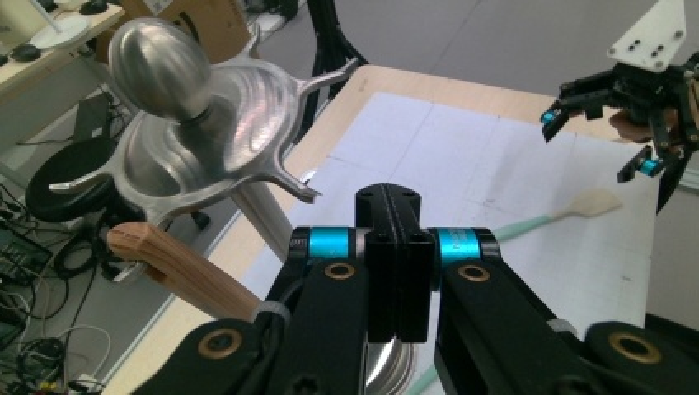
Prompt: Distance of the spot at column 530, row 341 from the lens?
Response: approx. 2.1 in

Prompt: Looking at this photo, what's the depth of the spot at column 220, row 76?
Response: approx. 6.1 in

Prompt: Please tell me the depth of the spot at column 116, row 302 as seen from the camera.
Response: approx. 50.9 in

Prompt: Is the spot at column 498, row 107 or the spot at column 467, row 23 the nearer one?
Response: the spot at column 498, row 107

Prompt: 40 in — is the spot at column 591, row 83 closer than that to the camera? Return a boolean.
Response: true

